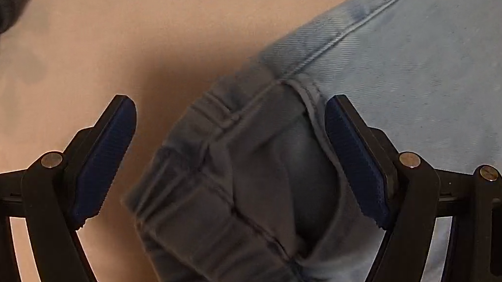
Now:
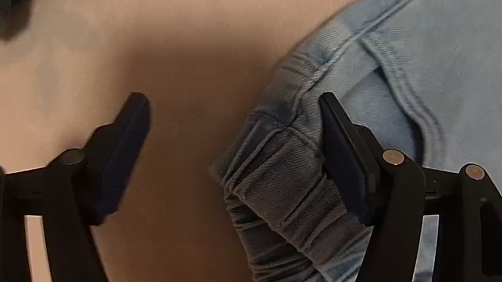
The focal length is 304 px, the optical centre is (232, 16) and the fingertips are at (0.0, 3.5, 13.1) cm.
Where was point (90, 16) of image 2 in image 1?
[41, 52]
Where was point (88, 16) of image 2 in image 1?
[40, 52]
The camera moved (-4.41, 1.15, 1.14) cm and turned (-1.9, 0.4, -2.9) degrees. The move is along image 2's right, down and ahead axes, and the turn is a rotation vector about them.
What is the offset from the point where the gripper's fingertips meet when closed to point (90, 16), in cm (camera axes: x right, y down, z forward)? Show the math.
In image 1: (41, 52)
Lens distortion: too large to triangulate
Estimated depth ≈ 13.7 cm
Right of the camera ≈ -7.0 cm
Down from the camera ≈ 0.0 cm
Offset = (right, down, depth) - fingertips = (-7.0, 0.0, 13.7) - (0.0, 3.5, 13.1) = (-7.0, -3.5, 0.6) cm
Between the fingers? no
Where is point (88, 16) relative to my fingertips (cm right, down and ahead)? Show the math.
In image 1: (40, 52)
Lens distortion: too large to triangulate
Estimated depth ≈ 13.8 cm
Right of the camera ≈ -7.1 cm
Down from the camera ≈ 0.0 cm
Offset = (right, down, depth) - fingertips = (-7.1, 0.0, 13.8) - (0.0, 3.5, 13.1) = (-7.1, -3.5, 0.7) cm
Between the fingers? no
